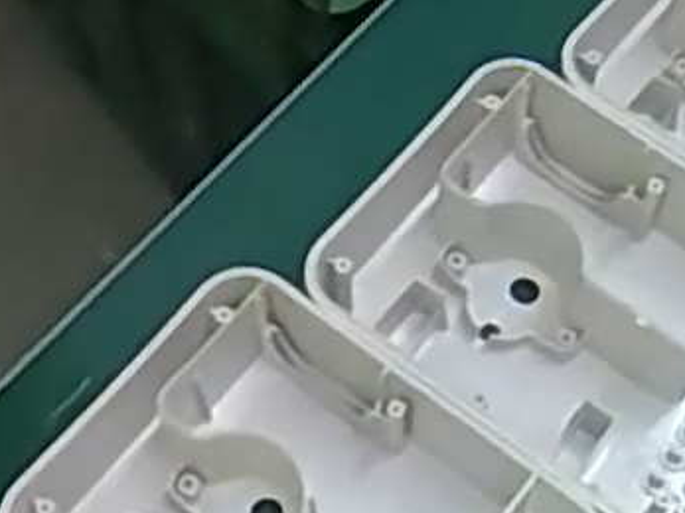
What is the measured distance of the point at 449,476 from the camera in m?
0.391

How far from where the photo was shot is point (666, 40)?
45.3cm

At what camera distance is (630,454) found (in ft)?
1.313

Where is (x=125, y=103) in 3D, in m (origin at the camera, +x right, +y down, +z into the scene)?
(-0.171, -0.121, 1.168)

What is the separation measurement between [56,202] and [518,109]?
1.032m

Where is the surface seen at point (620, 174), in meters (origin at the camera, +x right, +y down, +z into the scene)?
(0.081, -0.024, 0.415)

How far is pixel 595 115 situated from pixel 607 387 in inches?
3.07

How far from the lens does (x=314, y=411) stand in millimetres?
408

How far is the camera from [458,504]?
0.381 metres

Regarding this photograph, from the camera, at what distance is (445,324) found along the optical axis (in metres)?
0.417

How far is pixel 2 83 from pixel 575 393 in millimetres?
1103

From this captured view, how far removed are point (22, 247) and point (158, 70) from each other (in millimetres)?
404

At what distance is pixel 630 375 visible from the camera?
1.339 feet

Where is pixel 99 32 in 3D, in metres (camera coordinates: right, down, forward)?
(-0.184, -0.170, 1.124)

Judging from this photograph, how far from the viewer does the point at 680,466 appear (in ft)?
1.299

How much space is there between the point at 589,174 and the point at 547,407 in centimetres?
7.1

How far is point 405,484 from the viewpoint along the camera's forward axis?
39.1 cm
